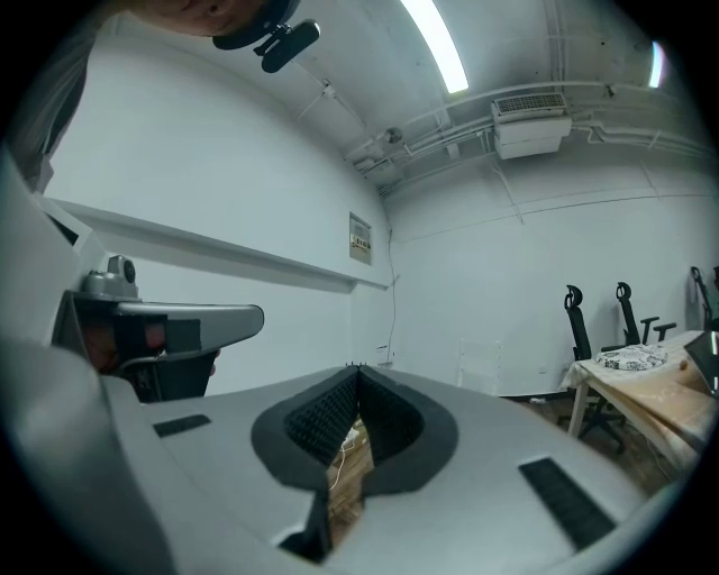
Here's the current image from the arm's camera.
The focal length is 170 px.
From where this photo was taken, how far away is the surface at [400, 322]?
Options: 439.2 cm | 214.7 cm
214.7 cm

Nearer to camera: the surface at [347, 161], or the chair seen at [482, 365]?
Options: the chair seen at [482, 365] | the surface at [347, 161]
the chair seen at [482, 365]

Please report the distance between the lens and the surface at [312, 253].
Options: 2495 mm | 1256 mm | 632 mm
1256 mm

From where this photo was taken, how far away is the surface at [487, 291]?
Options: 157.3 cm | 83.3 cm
157.3 cm

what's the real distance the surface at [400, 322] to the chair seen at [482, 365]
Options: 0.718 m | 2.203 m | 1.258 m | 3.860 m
1.258 m

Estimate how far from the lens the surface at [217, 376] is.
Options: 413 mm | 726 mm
726 mm

